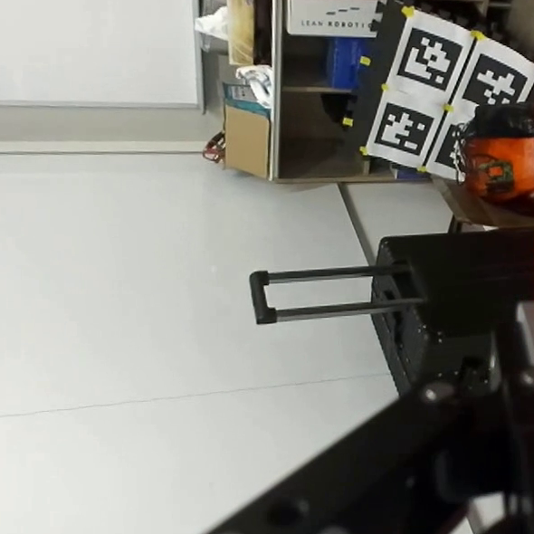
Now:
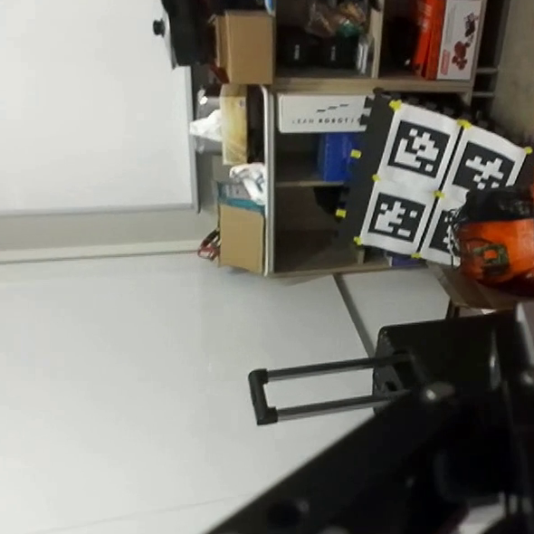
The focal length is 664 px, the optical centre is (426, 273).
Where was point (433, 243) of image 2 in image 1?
[440, 158]
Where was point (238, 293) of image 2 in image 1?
[242, 198]
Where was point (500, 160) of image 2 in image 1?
[513, 75]
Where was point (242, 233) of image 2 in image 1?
[247, 136]
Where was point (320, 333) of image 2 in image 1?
[322, 240]
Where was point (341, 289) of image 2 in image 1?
[345, 198]
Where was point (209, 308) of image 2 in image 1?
[213, 210]
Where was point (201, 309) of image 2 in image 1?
[204, 212]
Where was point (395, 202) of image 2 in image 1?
[403, 113]
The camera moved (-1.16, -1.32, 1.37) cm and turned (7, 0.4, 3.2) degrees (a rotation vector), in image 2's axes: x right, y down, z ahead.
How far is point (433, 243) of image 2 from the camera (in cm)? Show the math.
Match in image 1: (440, 158)
Lens distortion: small
Without the rotation = (440, 158) rotated by (-7, -0.4, -3.2) degrees = (431, 240)
Shift in y = 240 − 243 = -3 px, too small to triangulate
Depth by eye ≈ 241.3 cm
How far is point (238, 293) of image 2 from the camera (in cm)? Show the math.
Match in image 1: (242, 198)
Lens distortion: small
Without the rotation = (242, 198) rotated by (-7, -0.4, -3.2) degrees = (236, 290)
Shift in y = 290 − 293 = -3 px, too small to triangulate
Depth by eye ≈ 272.7 cm
